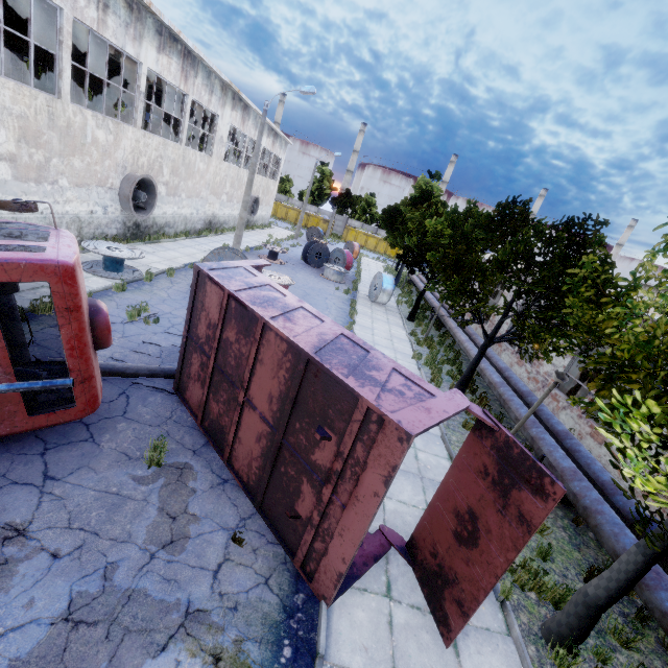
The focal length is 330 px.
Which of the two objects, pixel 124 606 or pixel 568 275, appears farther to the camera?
pixel 568 275

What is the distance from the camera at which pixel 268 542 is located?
5309mm

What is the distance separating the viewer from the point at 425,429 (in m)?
3.78

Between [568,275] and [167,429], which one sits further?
[568,275]

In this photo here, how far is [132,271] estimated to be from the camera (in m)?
13.8

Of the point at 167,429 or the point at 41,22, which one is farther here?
the point at 41,22

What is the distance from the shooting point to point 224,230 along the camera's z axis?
28641 mm

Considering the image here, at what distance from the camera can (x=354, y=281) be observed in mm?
26312

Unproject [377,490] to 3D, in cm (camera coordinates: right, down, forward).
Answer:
(51, 183, 392)

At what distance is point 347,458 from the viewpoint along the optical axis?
14.0 feet

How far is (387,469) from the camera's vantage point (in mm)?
3805

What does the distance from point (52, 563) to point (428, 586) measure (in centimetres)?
518

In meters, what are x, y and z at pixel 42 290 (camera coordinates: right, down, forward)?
(-8.90, -1.32, 10.20)

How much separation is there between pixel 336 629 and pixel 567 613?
11.6 feet

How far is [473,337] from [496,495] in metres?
14.4

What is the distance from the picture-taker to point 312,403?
15.3 ft

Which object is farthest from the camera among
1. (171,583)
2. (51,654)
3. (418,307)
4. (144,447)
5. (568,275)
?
(418,307)

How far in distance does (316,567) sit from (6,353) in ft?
17.5

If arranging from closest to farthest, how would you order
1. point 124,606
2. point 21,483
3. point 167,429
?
point 124,606 → point 21,483 → point 167,429

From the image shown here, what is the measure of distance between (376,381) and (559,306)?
27.4ft

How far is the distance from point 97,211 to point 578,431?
21.6m

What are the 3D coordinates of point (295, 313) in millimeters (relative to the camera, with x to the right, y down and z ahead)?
(-688, -368, 6035)

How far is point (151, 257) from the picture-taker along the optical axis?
54.1ft
